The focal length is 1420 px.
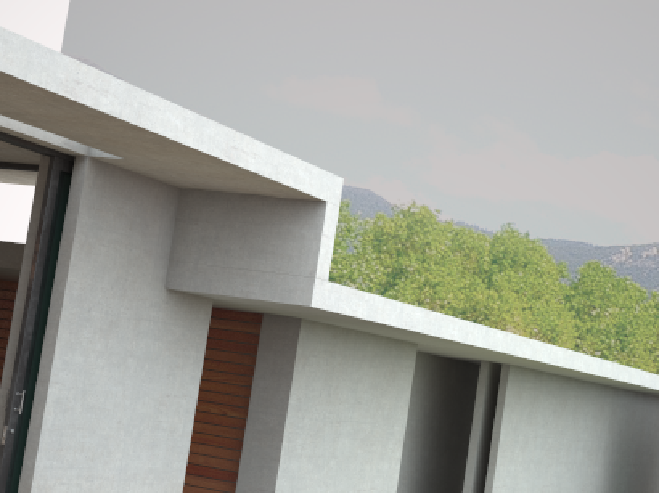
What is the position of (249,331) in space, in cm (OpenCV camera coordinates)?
(-88, 95, 1587)

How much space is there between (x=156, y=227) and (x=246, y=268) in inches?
35.3

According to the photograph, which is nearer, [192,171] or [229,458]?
[192,171]

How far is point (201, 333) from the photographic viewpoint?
13539 millimetres

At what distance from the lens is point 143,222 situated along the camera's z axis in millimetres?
12503

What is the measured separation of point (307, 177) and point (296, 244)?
721mm

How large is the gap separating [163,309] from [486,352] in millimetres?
5879

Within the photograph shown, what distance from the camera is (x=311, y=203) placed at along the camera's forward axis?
1237 cm

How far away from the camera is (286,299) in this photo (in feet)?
40.5

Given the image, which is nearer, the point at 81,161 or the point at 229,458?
the point at 81,161

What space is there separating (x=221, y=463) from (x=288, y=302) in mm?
4050

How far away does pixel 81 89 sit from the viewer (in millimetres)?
9092

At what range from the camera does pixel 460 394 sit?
23940 millimetres

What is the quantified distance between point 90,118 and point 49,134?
1.67m

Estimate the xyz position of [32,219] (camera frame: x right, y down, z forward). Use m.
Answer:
(-2.44, -0.22, 11.85)

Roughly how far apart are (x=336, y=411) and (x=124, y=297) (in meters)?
4.61

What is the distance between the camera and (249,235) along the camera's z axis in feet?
41.3

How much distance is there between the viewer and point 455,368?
77.5 feet

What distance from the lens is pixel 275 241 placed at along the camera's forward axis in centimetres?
1246

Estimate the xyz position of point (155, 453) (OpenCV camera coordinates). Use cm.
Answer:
(-158, 189, 1302)
